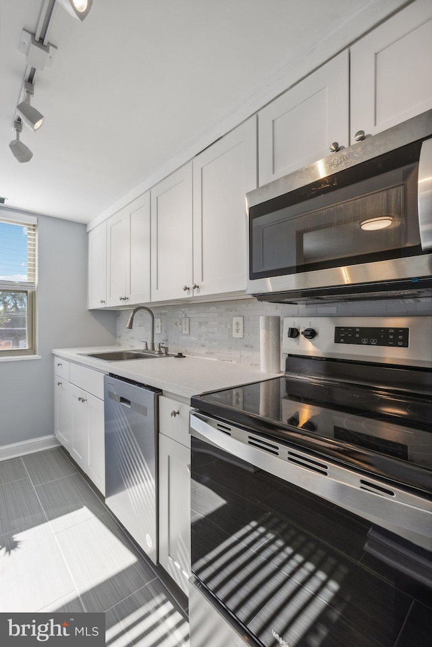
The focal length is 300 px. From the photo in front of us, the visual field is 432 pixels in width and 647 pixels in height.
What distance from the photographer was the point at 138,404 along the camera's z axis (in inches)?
60.2

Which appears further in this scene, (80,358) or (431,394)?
(80,358)

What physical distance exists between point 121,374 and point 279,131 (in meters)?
1.44

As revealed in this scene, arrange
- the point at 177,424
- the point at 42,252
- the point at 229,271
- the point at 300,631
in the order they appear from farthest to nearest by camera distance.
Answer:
the point at 42,252
the point at 229,271
the point at 177,424
the point at 300,631

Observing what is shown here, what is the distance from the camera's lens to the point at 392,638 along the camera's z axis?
61 centimetres

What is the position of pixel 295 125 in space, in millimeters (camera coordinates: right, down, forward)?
(329, -818, 1254)

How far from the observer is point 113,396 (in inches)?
69.8

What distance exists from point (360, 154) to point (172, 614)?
1.88 m

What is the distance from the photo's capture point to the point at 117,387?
1714 mm

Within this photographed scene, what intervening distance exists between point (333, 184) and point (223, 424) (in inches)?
34.9

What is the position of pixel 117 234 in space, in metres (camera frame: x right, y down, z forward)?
(-0.85, -0.77, 2.64)

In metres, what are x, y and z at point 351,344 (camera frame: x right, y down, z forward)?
(0.54, 0.09, 1.22)

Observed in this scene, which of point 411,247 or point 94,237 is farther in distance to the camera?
point 94,237

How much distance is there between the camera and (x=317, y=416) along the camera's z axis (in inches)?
34.9

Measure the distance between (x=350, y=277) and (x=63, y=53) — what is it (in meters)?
1.43

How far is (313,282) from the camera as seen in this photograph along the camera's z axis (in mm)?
1085

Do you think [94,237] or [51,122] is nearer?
[51,122]

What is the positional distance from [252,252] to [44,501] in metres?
2.16

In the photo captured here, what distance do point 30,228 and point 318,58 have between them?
2.84 m

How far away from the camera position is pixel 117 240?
8.66 feet

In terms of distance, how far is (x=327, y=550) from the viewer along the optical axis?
0.71 m

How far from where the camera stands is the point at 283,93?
1.31m

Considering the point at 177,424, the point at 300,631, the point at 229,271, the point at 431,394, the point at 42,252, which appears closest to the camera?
the point at 300,631
